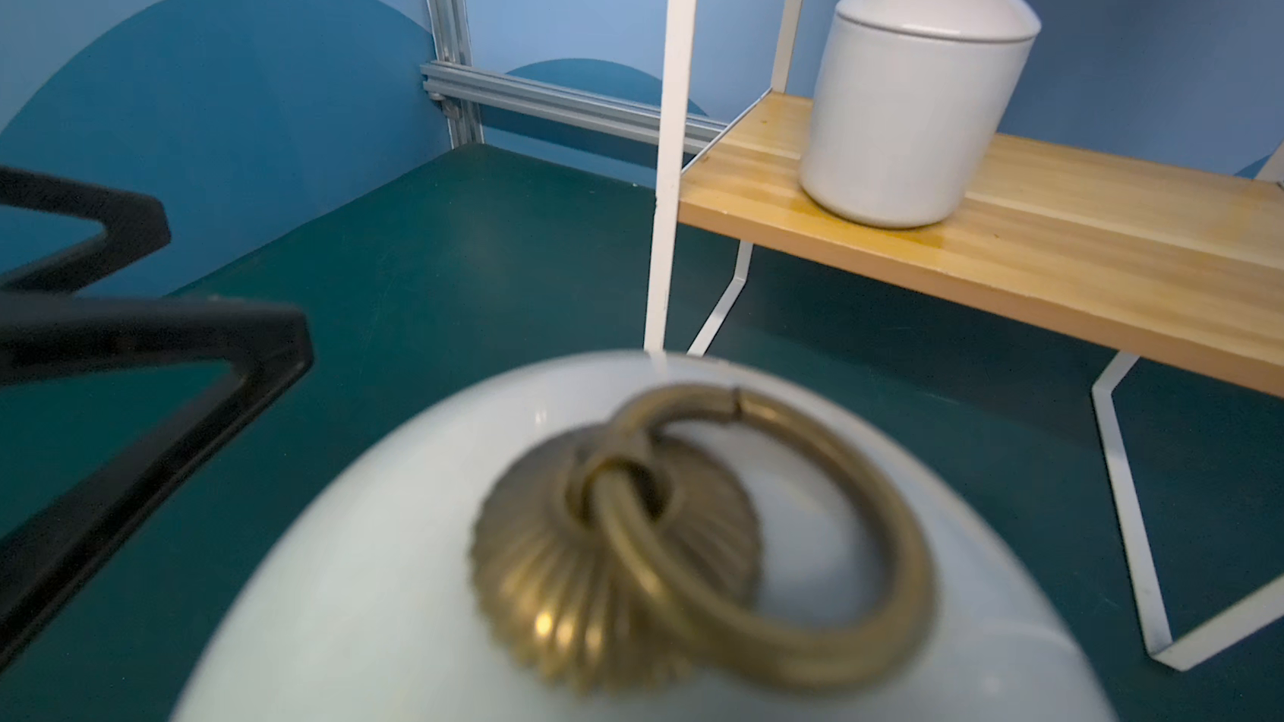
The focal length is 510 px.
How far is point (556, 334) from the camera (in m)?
0.46
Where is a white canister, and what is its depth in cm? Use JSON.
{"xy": [930, 42], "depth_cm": 20.5}
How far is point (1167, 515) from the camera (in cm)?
33.2
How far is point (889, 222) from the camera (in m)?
0.25
